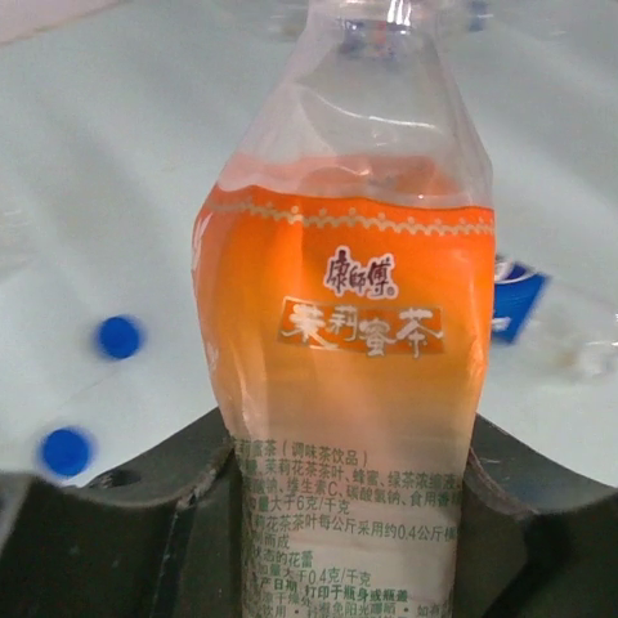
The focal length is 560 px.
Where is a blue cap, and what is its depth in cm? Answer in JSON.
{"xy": [117, 331], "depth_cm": 39.1}
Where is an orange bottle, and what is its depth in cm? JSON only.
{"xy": [345, 231], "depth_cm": 7.6}
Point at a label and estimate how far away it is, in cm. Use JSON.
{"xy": [520, 282], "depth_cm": 37.4}
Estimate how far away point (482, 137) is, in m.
0.527
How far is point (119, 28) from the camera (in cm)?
58.2
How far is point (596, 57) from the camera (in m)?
0.606
